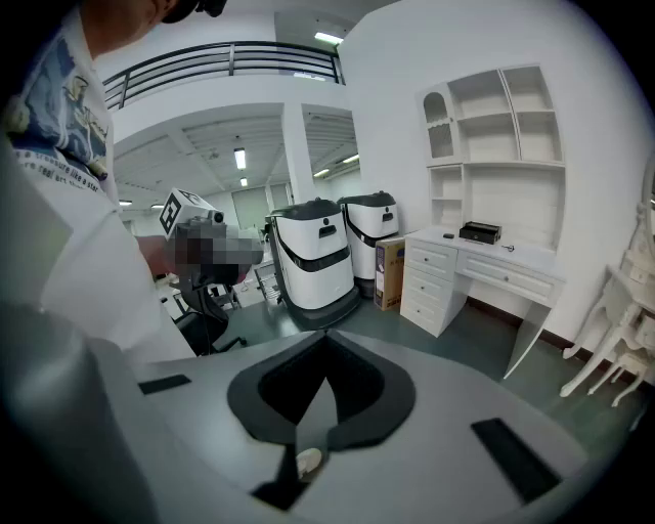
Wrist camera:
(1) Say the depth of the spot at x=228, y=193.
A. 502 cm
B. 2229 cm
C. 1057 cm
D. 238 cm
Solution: A. 502 cm
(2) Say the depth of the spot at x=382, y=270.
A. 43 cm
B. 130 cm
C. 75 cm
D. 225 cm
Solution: B. 130 cm
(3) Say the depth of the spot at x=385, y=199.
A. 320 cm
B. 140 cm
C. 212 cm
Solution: B. 140 cm
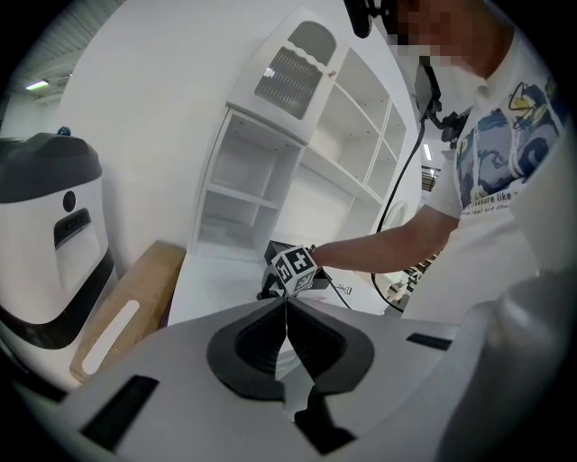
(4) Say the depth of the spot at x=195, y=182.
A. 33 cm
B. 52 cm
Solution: B. 52 cm
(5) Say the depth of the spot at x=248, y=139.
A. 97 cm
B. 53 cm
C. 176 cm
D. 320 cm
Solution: B. 53 cm
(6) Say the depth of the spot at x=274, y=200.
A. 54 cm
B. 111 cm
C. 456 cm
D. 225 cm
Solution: A. 54 cm
